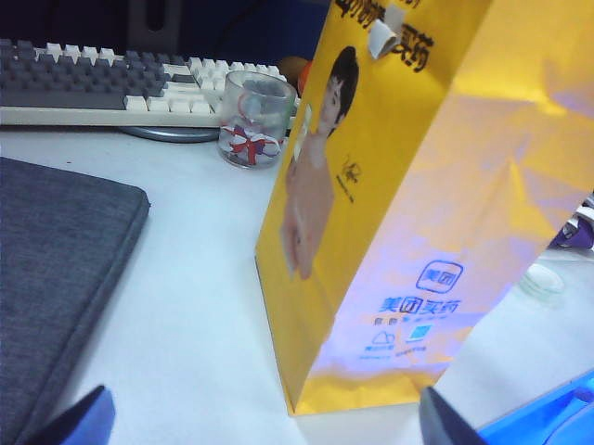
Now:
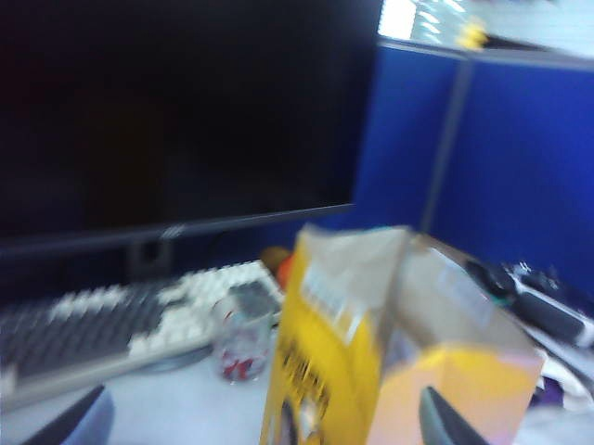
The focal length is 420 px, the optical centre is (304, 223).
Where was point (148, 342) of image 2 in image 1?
[149, 102]
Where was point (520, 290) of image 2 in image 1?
hidden
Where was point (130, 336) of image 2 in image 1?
[128, 92]
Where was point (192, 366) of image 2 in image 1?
[196, 144]
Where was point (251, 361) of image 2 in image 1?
[265, 143]
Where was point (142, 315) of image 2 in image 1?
[144, 77]
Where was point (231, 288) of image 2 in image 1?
[246, 82]
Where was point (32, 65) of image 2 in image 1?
out of view
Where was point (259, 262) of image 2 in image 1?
[276, 68]
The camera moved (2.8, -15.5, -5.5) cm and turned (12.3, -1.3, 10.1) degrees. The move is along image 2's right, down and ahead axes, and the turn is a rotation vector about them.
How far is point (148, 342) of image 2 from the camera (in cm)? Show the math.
In image 1: (149, 102)
Lens distortion: small
With the camera's turn undone = (149, 102) rotated by (-12.3, 1.3, -10.1) degrees = (154, 222)
Disparity in y = 222 - 342 = -120 px
Pixels from centre = 222 - 223 = -1 px
Depth = (focal length · move down - pixels from centre · move ahead) / disparity = (420 · (-15.5) - (-1) · (-5.5)) / (-120) = (-6510 - 5.5) / (-120) = -6515.5 / (-120) = 54.3 cm
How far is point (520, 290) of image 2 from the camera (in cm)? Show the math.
In image 1: hidden, so can't triangulate
Depth ≈ 66.3 cm
